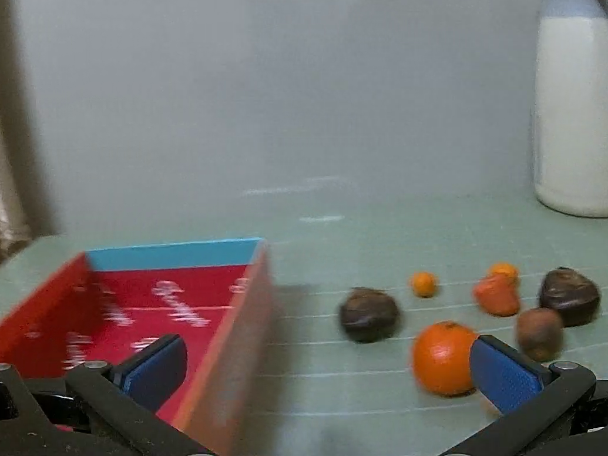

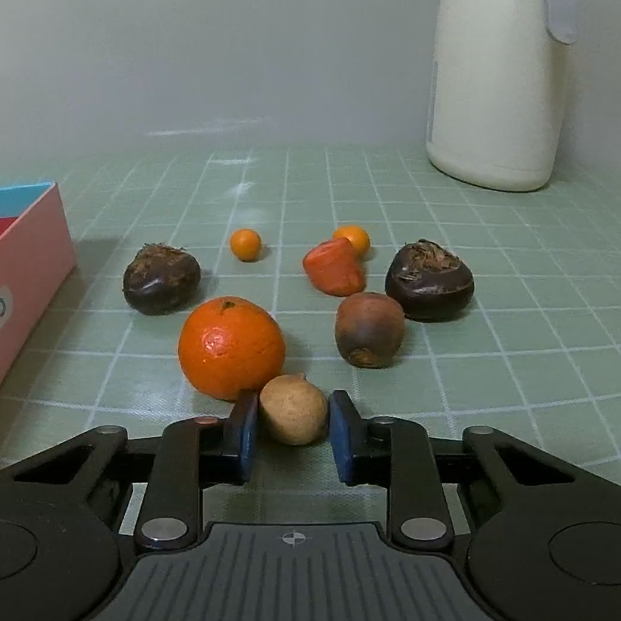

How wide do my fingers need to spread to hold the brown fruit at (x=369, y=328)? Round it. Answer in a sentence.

To grasp the brown fruit at (x=369, y=328), the gripper must open about 0.03 meters.

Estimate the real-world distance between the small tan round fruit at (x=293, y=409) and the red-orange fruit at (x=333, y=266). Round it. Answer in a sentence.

In the real scene, the small tan round fruit at (x=293, y=409) and the red-orange fruit at (x=333, y=266) are separated by 0.10 meters, point to point.

